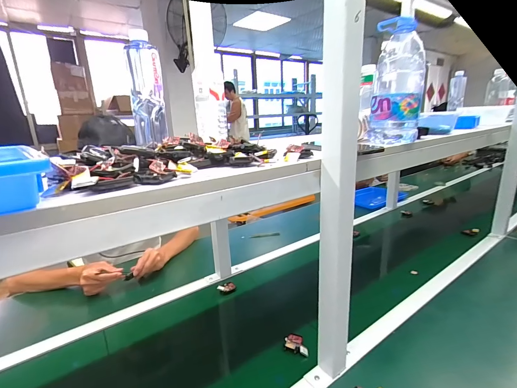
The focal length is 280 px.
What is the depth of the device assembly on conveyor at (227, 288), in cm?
83.3
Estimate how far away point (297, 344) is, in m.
0.61
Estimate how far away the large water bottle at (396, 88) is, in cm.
56.2
